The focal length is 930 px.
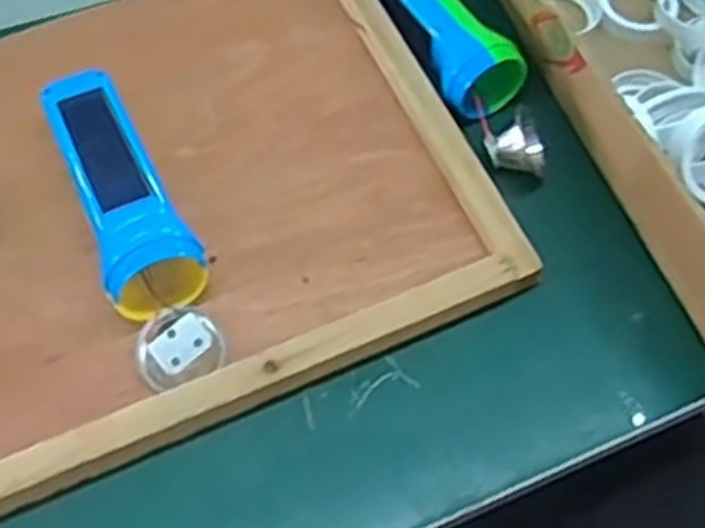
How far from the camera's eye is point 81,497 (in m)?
0.46

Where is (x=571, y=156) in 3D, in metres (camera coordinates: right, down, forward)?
(0.132, -0.065, 0.554)

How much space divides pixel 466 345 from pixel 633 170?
129 millimetres

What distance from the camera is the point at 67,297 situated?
50.2cm

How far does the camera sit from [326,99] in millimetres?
568

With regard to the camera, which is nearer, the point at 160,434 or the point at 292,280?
the point at 160,434

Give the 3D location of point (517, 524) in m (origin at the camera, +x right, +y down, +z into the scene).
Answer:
(0.097, 0.150, 0.567)

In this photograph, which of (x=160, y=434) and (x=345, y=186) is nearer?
(x=160, y=434)

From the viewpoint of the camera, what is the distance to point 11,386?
1.586 ft

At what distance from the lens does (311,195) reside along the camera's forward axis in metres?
0.54

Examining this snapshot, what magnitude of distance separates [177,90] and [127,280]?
0.15 metres

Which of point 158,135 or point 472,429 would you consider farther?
point 158,135

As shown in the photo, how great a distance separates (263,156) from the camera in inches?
21.61

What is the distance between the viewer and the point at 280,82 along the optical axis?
22.43 inches

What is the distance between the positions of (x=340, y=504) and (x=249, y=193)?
0.588ft

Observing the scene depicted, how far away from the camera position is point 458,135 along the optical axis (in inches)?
21.17

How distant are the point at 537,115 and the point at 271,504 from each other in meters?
0.27

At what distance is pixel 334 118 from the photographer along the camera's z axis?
22.16 inches

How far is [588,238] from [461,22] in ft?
0.49

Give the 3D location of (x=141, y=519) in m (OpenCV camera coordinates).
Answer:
(-0.097, 0.116, 0.455)

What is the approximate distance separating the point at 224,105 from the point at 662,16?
11.21 inches
